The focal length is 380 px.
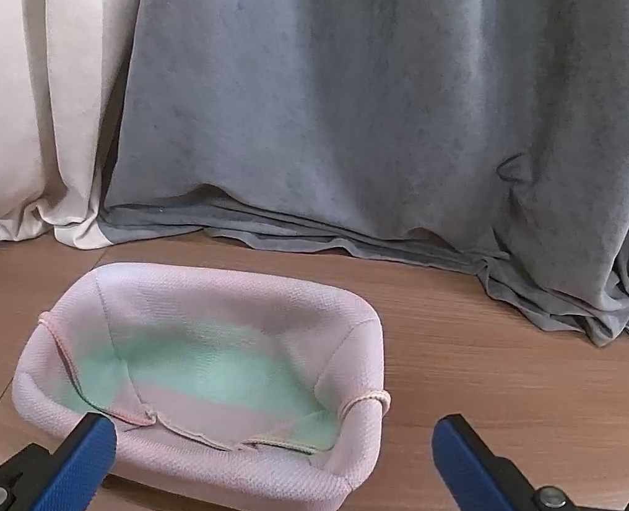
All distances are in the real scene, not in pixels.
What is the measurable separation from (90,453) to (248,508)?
0.523 feet

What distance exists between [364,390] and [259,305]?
0.108 m

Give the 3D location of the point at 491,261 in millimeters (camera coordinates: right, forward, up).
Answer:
(245, 484, -3)

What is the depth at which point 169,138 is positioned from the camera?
38.2 cm

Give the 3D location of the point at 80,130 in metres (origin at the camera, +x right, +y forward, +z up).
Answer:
(-0.275, 0.378, 0.160)

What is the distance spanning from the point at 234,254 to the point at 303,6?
0.322 m

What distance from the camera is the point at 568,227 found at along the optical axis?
350 millimetres

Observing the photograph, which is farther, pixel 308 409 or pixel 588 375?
pixel 588 375

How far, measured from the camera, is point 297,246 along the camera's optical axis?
20.03 inches

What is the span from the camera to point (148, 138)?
38.2cm

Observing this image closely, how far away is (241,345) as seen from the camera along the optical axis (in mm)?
296

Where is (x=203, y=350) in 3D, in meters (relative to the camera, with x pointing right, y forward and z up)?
(-0.091, 0.298, -0.078)

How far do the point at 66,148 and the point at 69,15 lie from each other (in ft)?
0.569

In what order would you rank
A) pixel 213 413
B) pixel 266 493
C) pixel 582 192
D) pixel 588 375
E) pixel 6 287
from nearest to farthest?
pixel 266 493 → pixel 213 413 → pixel 582 192 → pixel 588 375 → pixel 6 287

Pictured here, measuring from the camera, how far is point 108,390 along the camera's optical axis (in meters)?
0.267

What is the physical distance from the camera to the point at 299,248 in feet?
1.664

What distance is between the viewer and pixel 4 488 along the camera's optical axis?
0.051 metres

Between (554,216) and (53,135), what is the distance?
2.034ft

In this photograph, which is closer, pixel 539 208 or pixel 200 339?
pixel 200 339

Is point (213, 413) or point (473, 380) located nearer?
point (213, 413)

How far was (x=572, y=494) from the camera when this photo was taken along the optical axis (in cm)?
24.0

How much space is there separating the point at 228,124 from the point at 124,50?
0.155m

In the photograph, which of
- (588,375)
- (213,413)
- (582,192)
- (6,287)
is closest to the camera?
(213,413)
